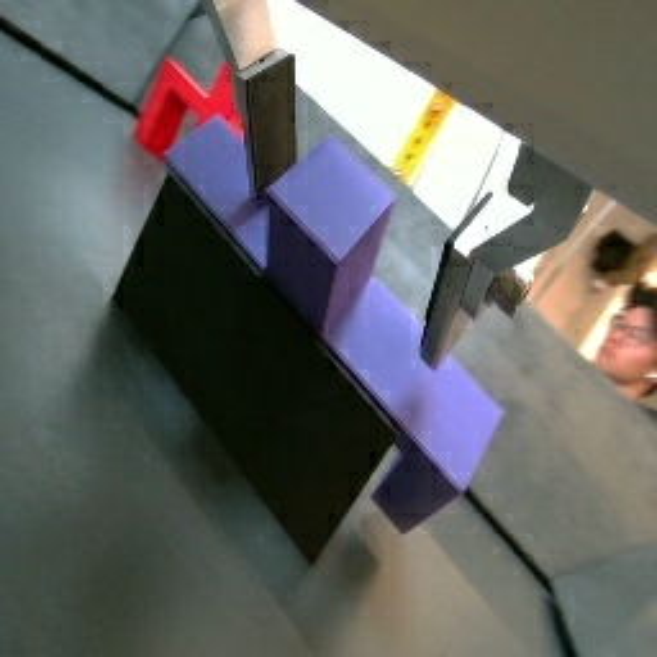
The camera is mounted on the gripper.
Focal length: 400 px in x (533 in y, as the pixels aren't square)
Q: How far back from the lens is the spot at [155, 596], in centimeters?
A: The depth is 9.7 cm.
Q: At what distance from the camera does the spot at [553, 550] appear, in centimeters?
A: It's about 33.7 cm away.
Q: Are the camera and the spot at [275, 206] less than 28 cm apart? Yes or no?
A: yes
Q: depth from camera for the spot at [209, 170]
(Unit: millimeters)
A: I'd estimate 170 mm.
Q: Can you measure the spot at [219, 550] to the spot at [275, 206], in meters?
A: 0.081 m
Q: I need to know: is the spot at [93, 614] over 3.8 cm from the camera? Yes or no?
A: yes
